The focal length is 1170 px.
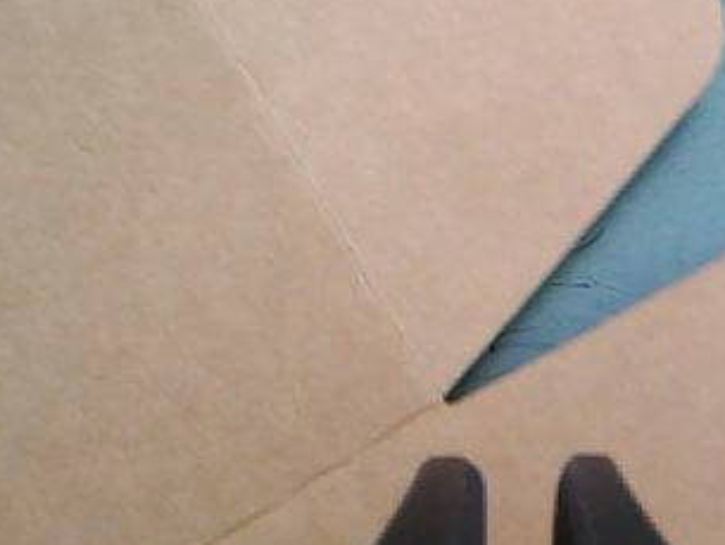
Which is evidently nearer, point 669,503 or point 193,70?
point 669,503

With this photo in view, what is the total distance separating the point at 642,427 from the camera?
237 millimetres

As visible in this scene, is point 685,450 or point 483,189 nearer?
point 685,450

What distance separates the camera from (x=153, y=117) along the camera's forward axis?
0.876ft

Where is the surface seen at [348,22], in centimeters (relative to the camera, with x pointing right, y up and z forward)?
(-0.3, 5.9, 27.6)

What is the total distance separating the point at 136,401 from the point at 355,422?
47mm

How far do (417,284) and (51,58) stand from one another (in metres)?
0.098

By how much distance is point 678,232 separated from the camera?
26.6cm

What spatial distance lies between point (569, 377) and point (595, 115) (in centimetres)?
6.5

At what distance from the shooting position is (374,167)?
0.871 feet

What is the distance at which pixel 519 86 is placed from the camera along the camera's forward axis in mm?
270

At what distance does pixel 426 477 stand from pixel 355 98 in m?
0.169

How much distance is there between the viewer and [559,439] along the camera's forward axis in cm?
23.9

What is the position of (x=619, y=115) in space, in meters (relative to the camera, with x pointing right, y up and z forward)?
(0.060, 0.037, 0.268)

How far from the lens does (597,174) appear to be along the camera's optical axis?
266 millimetres

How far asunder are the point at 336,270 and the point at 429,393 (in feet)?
0.110

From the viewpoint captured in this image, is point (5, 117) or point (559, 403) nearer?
point (559, 403)

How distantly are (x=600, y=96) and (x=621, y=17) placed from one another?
0.067 ft

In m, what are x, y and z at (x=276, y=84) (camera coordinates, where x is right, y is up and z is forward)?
(-0.019, 0.043, 0.272)

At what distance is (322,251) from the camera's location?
0.259 meters

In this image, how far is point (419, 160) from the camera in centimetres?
26.6
